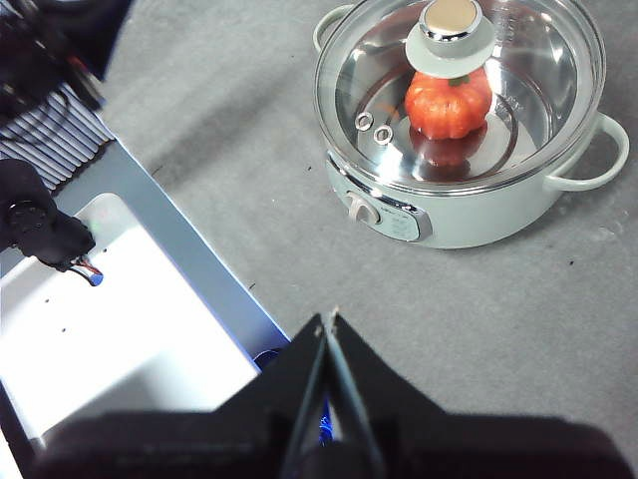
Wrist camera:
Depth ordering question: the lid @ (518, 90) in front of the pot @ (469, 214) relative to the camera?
No.
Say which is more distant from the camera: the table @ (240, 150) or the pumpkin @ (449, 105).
The table.
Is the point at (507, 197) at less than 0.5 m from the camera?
Yes.
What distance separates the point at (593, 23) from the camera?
0.369 m.
